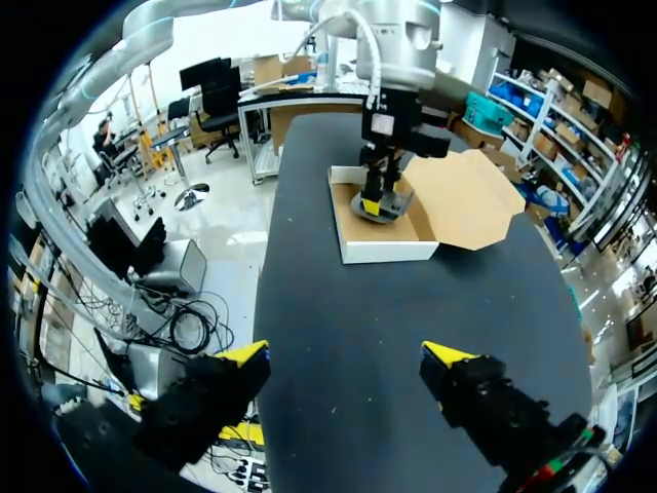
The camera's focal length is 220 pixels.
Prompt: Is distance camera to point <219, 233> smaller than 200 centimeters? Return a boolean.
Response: True

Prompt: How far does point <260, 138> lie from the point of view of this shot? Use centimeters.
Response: Approximately 196.3 centimeters.

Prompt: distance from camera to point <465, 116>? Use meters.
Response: Approximately 1.437 meters.

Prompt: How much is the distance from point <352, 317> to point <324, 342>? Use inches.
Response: Approximately 1.9 inches.

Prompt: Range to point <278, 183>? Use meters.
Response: Approximately 0.417 meters.

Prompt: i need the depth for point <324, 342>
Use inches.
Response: Approximately 9.8 inches.

